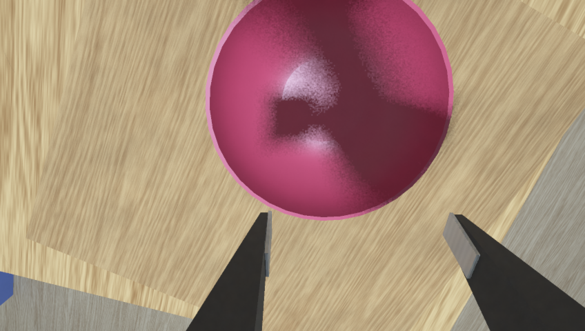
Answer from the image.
**For the spot at (96, 226) and the bowl at pixel (329, 103), which is farther from the camera?**
The spot at (96, 226)

**Give me the direct distance from the bowl at pixel (329, 103) to the spot at (4, 9). I need it in centimetres.**
Approx. 26.8 centimetres

**Looking at this photo, what's the depth of the spot at (100, 34)? I need it in centimetres.**
Approx. 26.8 centimetres

**Out of the spot at (107, 220) and the spot at (482, 234), which is closer in?**
The spot at (482, 234)

**How far apart, point to point, are the spot at (482, 234) and the spot at (100, 34)? I need it in centimetres.**
Approx. 29.7 centimetres

